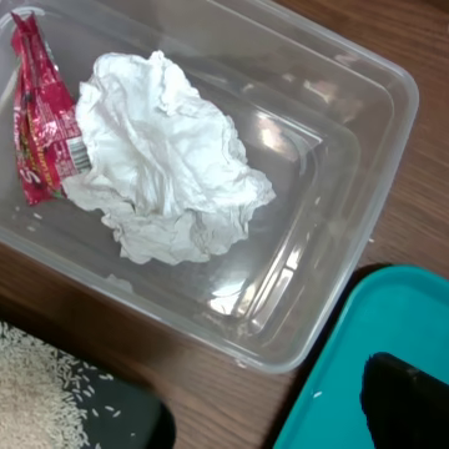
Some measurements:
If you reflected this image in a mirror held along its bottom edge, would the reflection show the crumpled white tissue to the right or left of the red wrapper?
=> Right
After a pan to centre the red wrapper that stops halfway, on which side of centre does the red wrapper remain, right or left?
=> Left
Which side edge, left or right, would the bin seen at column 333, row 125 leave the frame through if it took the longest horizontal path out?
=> Left
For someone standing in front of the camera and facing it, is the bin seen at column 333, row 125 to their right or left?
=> Left
